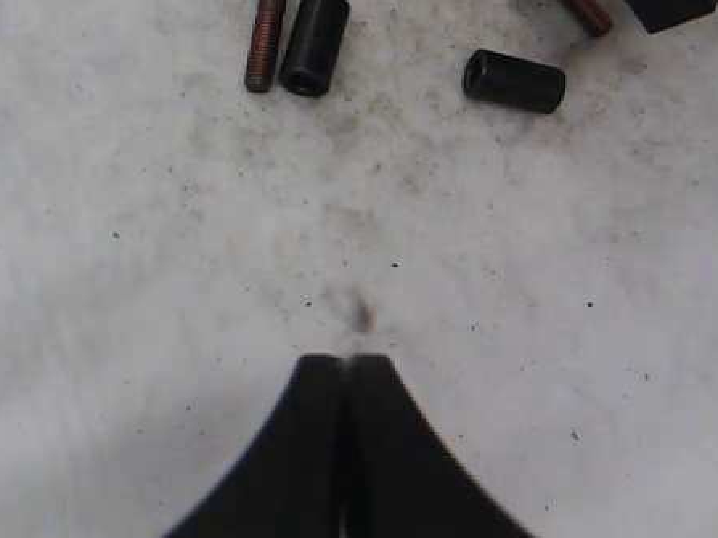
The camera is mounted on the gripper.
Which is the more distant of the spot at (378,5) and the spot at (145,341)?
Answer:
the spot at (378,5)
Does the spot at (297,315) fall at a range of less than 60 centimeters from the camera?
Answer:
yes
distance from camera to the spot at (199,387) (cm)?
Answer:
23.6 centimeters
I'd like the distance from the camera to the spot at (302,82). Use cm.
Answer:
26.8 centimeters
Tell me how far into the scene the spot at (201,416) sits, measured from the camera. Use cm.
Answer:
23.4 centimeters
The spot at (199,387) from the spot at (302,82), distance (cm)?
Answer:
10.8 centimeters
